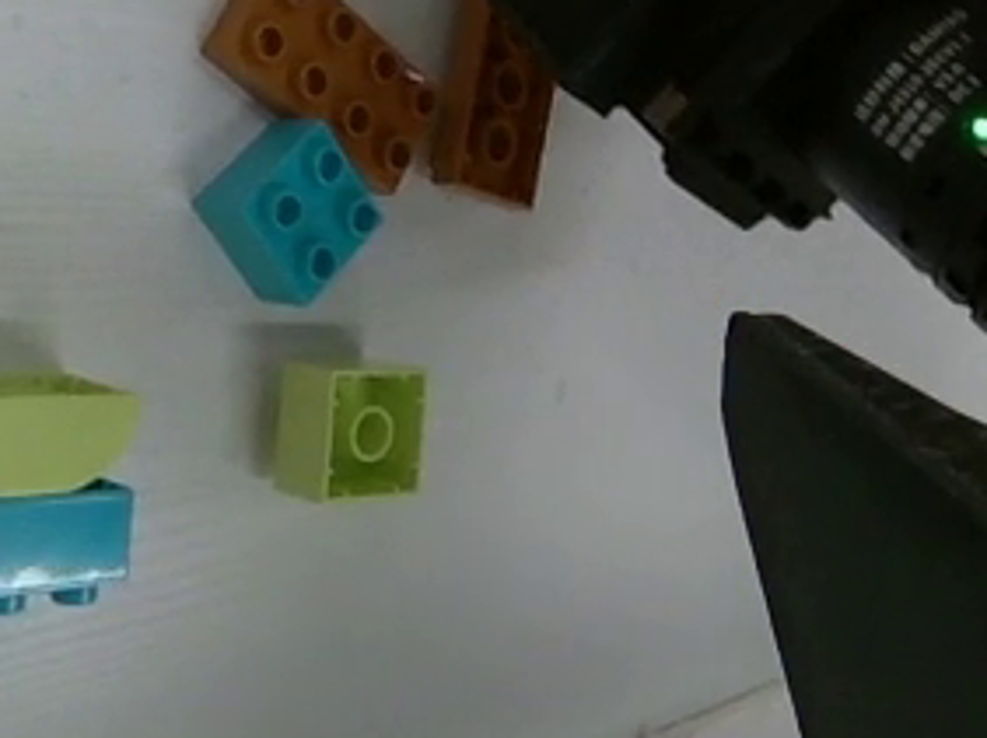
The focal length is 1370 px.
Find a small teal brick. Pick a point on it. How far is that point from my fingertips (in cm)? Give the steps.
Where the fingertips would meet: at (306, 344), depth ~ 14.9 cm
Small teal brick: at (292, 211), depth ~ 31.4 cm
Forward = object depth - fingertip depth = 31.4 - 14.9 = 16.5 cm
Right of the fingertips ~ -1.0 cm
Down from the fingertips ~ -1.2 cm
Total distance = sqrt(forward**2 + right**2 + down**2) = sqrt(16.5**2 + (-1.0)**2 + (-1.2)**2) = 16.6 cm
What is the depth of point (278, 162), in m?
0.313
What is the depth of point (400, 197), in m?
0.361
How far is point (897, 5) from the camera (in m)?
0.278
